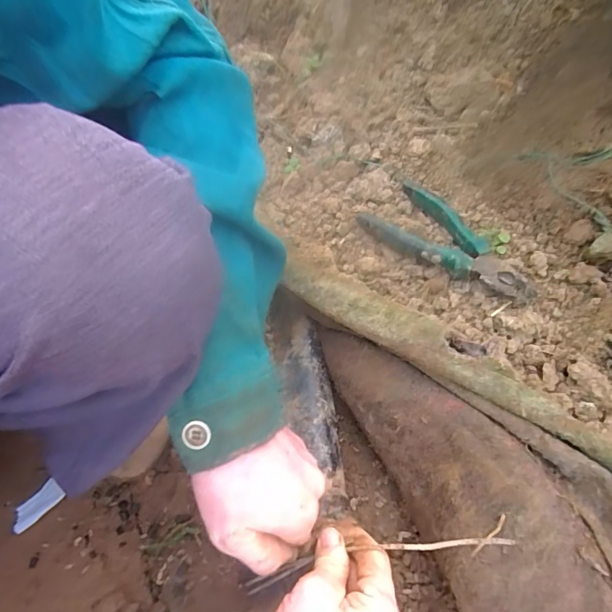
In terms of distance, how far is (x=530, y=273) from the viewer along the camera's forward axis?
43.7cm

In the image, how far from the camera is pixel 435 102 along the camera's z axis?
22.64 inches

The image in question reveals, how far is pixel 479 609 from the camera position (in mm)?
283

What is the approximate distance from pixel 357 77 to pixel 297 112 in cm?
10.8

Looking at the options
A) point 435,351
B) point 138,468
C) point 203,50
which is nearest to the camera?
point 203,50

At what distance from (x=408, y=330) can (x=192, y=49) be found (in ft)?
0.79

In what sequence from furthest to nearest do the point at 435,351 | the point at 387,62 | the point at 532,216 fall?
1. the point at 387,62
2. the point at 532,216
3. the point at 435,351

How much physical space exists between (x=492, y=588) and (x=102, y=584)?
33.7 centimetres

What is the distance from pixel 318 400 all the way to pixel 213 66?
276mm

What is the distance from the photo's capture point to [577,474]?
292 millimetres

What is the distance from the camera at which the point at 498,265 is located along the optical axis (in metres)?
0.43

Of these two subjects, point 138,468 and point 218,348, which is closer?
point 218,348

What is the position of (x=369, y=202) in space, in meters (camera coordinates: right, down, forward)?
(0.078, -0.127, 0.541)

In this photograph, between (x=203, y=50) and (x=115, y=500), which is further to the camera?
(x=115, y=500)

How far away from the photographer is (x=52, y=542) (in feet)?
1.36

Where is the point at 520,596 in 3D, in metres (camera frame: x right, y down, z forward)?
(0.130, 0.177, 0.267)

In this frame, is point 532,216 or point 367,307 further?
point 532,216

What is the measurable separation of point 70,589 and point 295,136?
0.57 meters

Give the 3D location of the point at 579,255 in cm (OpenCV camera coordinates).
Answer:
(27.2, -5.1, 43.7)

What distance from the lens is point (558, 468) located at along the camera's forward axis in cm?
30.5

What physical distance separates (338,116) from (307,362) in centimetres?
36.0

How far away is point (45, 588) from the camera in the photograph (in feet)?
1.32

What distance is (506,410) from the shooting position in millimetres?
314
